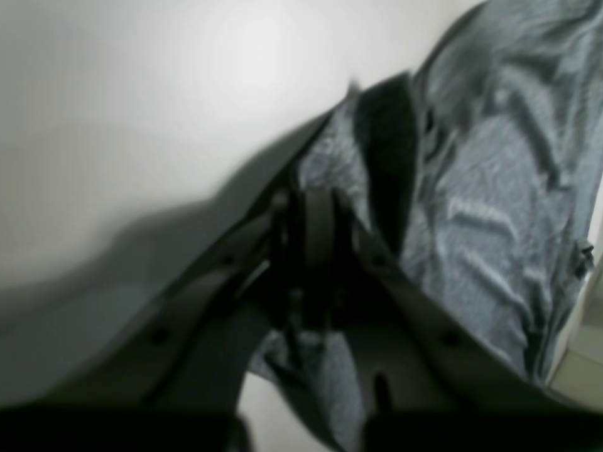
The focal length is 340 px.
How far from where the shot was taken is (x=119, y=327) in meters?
0.10

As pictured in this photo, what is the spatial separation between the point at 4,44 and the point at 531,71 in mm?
275

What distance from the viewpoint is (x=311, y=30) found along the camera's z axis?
0.12 metres

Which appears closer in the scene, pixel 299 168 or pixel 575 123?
pixel 299 168

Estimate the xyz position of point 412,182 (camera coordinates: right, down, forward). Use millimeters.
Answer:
(51, -20, 157)

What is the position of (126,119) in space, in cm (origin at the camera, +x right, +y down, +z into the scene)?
(-4.7, -2.9, 9.2)

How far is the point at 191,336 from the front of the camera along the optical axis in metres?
0.06

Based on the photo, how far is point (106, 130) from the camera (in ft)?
0.29

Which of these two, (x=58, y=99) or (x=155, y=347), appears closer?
(x=155, y=347)

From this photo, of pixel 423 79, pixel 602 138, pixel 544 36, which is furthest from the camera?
pixel 602 138

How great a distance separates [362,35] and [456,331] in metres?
0.12

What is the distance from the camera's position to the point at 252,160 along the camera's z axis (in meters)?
0.12

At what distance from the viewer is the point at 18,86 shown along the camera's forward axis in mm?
77

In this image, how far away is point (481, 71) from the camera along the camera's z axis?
0.600 feet

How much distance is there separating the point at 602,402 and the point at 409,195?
75.3 centimetres

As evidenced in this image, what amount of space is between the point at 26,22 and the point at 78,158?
0.03 metres

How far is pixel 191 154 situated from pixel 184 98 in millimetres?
16

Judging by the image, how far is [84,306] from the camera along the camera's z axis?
0.10m

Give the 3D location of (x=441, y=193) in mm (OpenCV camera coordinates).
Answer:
(81, -19, 197)

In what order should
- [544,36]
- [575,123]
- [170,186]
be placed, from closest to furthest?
[170,186] → [544,36] → [575,123]

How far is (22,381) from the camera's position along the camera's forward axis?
0.09m

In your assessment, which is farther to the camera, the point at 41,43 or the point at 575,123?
the point at 575,123

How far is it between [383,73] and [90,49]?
0.11m
